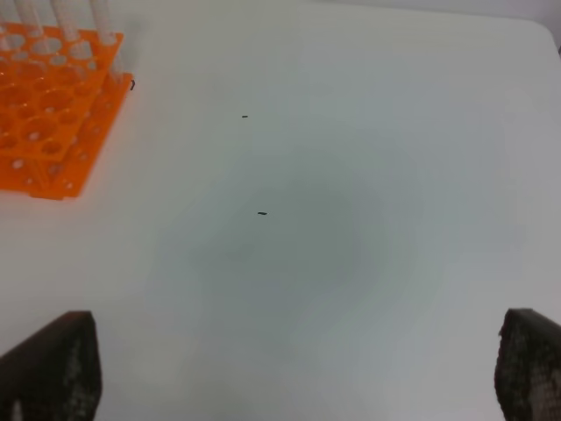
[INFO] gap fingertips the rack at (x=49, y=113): 40.9 centimetres
